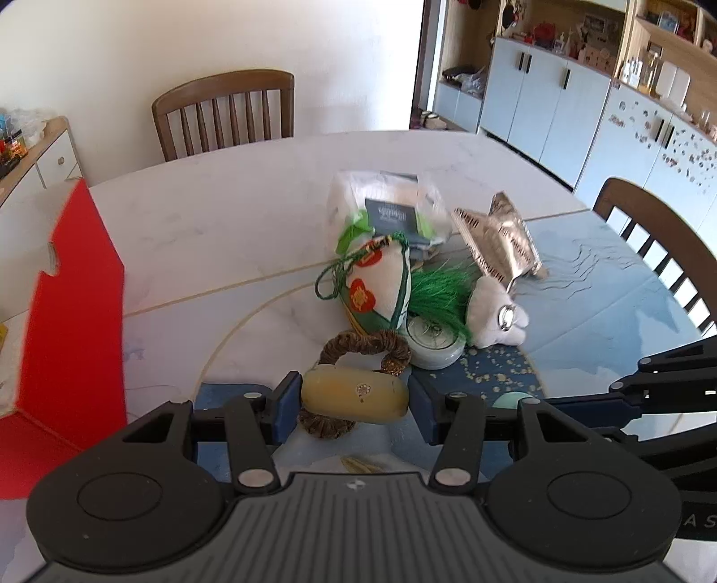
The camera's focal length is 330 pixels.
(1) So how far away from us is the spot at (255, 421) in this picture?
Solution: The camera is 8.7 cm from the spot at (255, 421).
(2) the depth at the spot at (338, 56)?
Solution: Roughly 96.3 cm.
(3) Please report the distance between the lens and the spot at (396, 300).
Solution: Maybe 20.4 cm.
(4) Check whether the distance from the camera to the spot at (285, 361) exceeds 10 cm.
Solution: Yes
